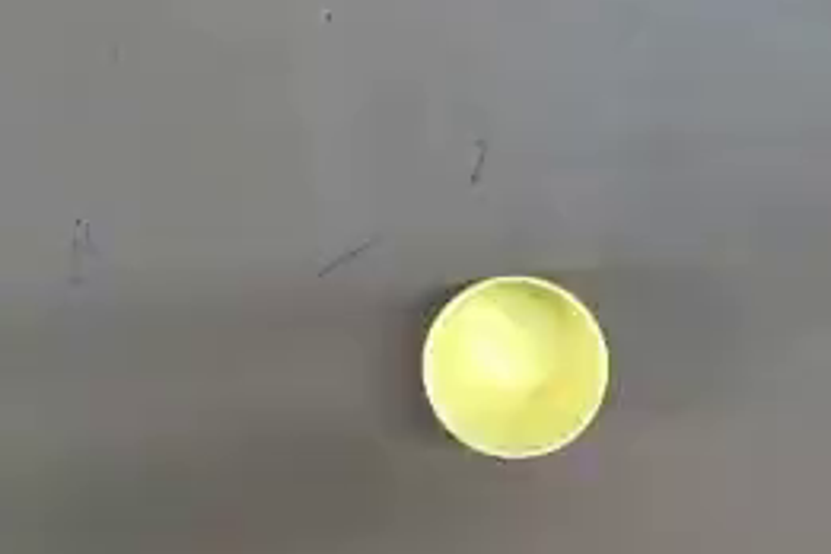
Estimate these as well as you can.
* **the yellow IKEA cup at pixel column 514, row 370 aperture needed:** 80 millimeters.
